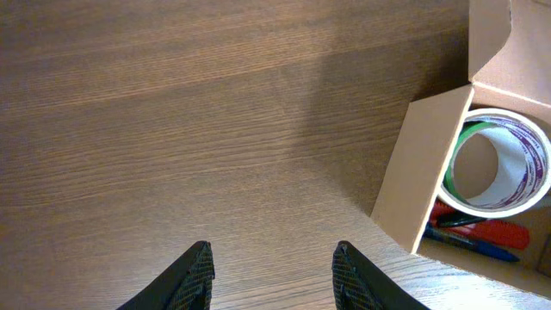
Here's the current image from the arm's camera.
- the blue pen at pixel (x=479, y=246) left/right of gripper: Right.
- fingertip approach offset of the white tape roll at pixel (x=521, y=184): 14.3 cm.
- left or right from the jaws to the white tape roll at pixel (x=521, y=184): Right.
- distance camera to the blue pen at pixel (x=479, y=246): 29.4 cm.
